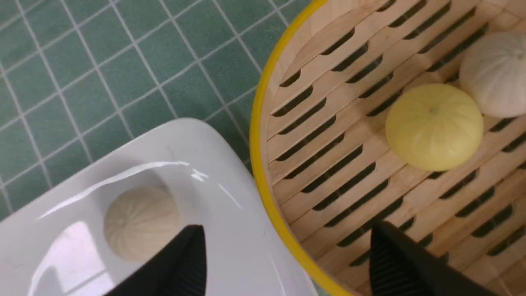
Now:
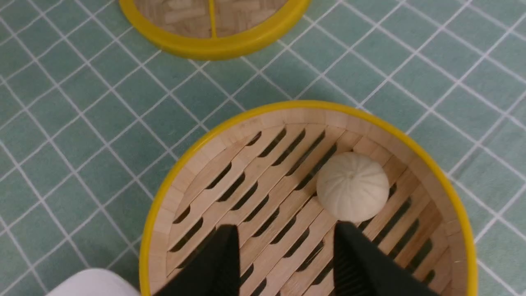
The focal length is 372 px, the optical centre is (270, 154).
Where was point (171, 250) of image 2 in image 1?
[274, 114]
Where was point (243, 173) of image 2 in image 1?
[367, 43]
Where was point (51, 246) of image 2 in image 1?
[142, 93]
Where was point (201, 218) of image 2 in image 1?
[311, 86]
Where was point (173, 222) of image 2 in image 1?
[280, 84]
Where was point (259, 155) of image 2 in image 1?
[390, 25]
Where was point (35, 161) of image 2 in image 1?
[129, 1]
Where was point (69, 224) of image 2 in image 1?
[161, 73]
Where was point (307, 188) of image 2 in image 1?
[442, 71]
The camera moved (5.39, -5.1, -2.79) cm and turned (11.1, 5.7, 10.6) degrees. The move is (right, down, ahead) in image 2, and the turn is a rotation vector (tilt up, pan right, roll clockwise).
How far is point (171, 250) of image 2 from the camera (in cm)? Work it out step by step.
Same point in image 1: (274, 114)
Lens distortion: small
Corrected for the turn = (274, 114) rotated by (-11.1, -5.7, -10.6) degrees = (236, 189)
Parallax in x = 236 - 171 = 65 px
Pixels from centre = 236 - 270 = -34 px
Depth = (focal length · move right - pixels from centre · move ahead) / parallax = (372 · 5.39 - (-34) · (-2.79)) / 65 = (2005.08 - 94.86) / 65 = 1910.22 / 65 = 29.4 cm
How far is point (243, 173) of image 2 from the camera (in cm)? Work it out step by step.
Same point in image 1: (367, 43)
Lens distortion: small
Corrected for the turn = (367, 43) rotated by (-11.1, -5.7, -10.6) degrees = (311, 108)
Parallax in x = 311 - 243 = 68 px
Pixels from centre = 311 - 270 = 41 px
Depth = (focal length · move right - pixels from centre · move ahead) / parallax = (372 · 5.39 - 41 · (-2.79)) / 68 = (2005.08 - (-114.39)) / 68 = 2119.47 / 68 = 31.2 cm
